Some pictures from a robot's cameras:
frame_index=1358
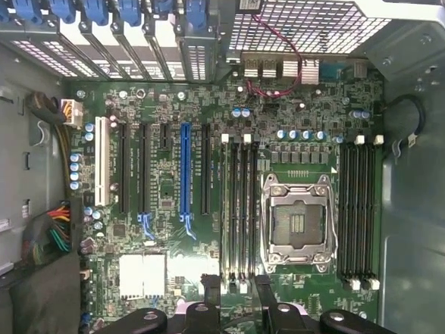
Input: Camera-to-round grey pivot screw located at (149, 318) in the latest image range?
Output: Somewhere near 3.8 in.
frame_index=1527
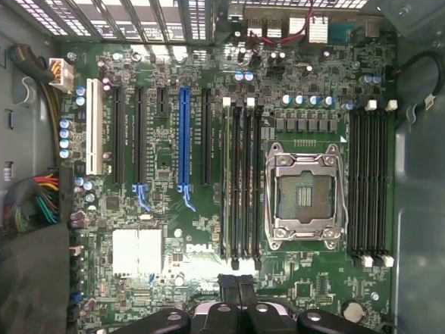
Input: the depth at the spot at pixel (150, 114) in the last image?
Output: Estimated at 11.2 in.
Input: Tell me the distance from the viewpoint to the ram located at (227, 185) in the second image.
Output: Somewhere near 11.3 in.
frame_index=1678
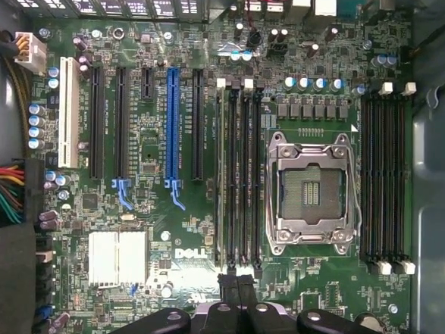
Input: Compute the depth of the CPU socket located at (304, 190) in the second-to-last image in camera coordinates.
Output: Depth: 11.4 in.
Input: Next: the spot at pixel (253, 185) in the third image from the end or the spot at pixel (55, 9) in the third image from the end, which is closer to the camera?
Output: The spot at pixel (55, 9) in the third image from the end, I think.
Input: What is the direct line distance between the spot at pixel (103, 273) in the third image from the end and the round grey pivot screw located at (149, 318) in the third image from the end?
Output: Looks like 9.3 in.
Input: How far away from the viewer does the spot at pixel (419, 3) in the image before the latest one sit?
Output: Looks like 8.5 in.
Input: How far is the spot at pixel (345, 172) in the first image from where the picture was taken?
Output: It's about 12.3 in away.
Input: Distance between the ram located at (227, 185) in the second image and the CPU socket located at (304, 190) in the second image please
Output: Around 3.0 in, point to point.
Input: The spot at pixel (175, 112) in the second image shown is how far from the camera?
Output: Depth: 11.3 in.
